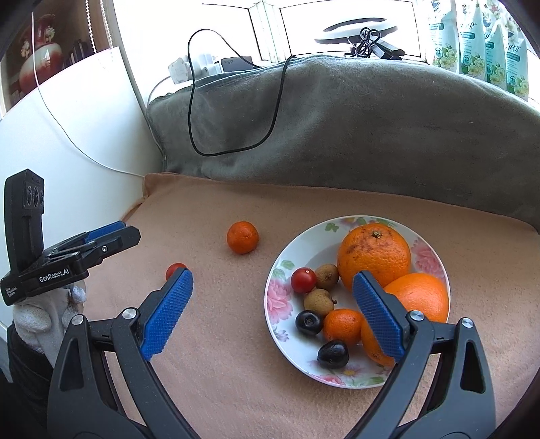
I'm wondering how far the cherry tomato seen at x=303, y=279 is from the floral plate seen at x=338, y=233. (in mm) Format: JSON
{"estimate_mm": 74}
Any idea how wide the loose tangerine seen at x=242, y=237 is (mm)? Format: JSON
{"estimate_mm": 41}
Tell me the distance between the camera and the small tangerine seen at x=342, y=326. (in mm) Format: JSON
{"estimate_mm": 137}
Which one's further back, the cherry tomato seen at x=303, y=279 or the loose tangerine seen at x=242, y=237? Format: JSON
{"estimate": "loose tangerine"}
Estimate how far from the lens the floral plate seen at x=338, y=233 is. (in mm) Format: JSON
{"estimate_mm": 224}
